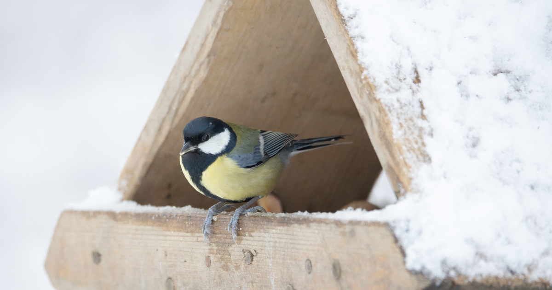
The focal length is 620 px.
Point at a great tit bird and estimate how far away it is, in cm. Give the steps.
Location: (237, 163)
Edges: (184, 174), (339, 143)
Size in the image = sqrt((339 - 184)^2 + (174 - 143)^2) = 158 px
True size ≈ 10.2 cm
Distance = focal length * true size / size in the image = 620 * 10.2 / 158 = 40.0 cm
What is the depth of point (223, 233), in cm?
35.5
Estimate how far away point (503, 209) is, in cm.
27.5
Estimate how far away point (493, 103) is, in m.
0.300
